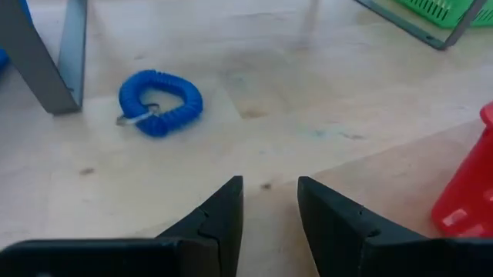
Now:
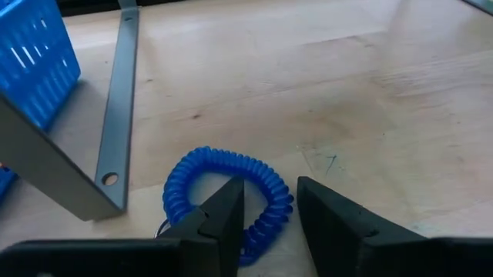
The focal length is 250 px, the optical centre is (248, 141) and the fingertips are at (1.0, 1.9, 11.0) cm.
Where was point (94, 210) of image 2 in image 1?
[57, 102]
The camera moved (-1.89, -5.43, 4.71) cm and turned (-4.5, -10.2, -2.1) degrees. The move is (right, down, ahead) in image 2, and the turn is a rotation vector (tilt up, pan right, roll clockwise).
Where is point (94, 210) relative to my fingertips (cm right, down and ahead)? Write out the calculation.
Match in image 1: (57, 102)
Lens distortion: small
With the camera's turn undone = (57, 102) rotated by (4.5, 10.2, 2.1) degrees = (119, 81)
Shift in y = 81 - 210 = -129 px
Pixels from centre = 81 - 141 = -60 px
Depth = (focal length * move down - pixels from centre * move ahead) / shift = (250 * (-5.43) - (-60) * 4.71) / (-129) = (-1357.5 - (-282.6)) / (-129) = -1074.9 / (-129) = 8.3 cm
Right of the camera = (x - centre x) * depth / focal length = (94 - 248) * 8.3 / 250 = -5.1 cm
Down from the camera = (y - centre y) * depth / focal length = (210 - 141) * 8.3 / 250 = 2.3 cm
From the fingertips = (right, down, depth) - fingertips = (-5.1, 2.3, 8.3) - (1.0, 1.9, 11.0) = (-6.1, 0.4, -2.7) cm
Between the fingers? no
